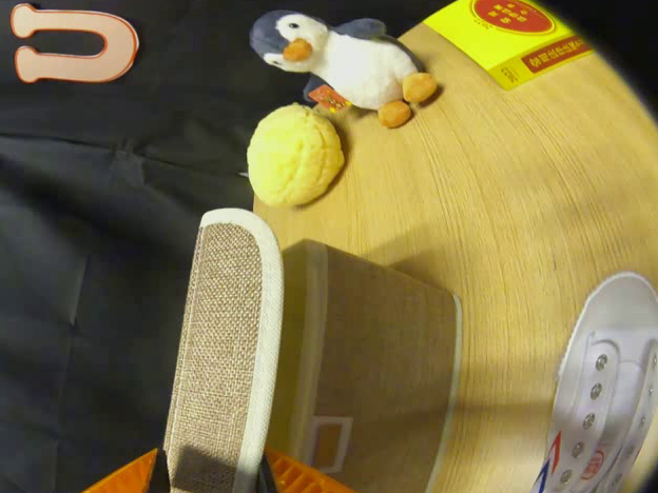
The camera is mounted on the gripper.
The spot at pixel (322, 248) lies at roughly 20.9 cm from the camera.
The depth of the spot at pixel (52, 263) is 62.0 cm.
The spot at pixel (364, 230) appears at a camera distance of 43.6 cm.
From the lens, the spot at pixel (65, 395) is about 53.8 cm away.
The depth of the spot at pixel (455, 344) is 28.2 cm.
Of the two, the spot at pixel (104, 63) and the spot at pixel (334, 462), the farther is the spot at pixel (104, 63).
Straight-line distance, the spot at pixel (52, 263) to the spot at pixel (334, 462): 80.2 cm.
